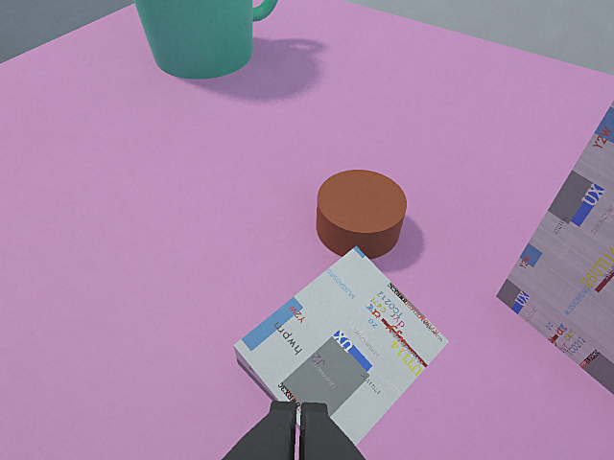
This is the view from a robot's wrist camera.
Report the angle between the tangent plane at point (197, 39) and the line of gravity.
Roughly 4 degrees.

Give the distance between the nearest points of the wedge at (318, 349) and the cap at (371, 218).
Roughly 4 mm.

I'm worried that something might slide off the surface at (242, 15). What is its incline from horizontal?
Roughly 87 degrees.

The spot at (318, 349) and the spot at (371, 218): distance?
Roughly 66 mm.

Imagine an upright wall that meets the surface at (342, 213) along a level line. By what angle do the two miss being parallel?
Roughly 90 degrees.

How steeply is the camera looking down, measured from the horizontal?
Roughly 49 degrees.

